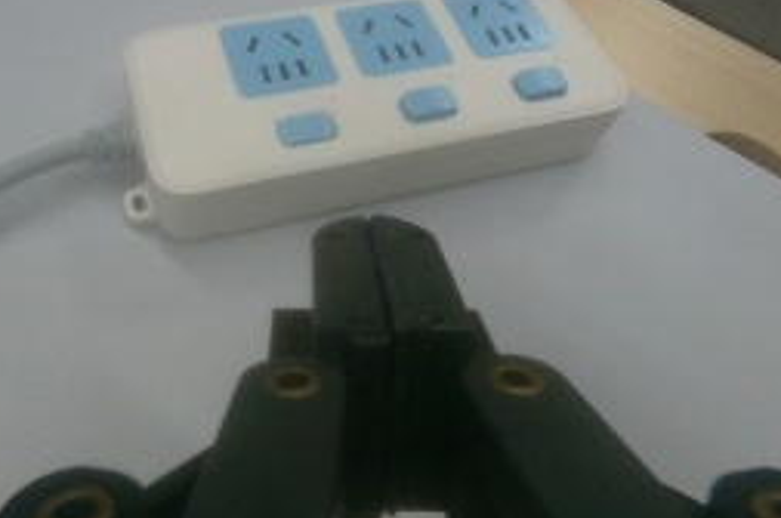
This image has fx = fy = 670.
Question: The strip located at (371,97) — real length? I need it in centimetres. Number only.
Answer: 16.7

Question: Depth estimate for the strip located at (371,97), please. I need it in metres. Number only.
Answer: 0.222

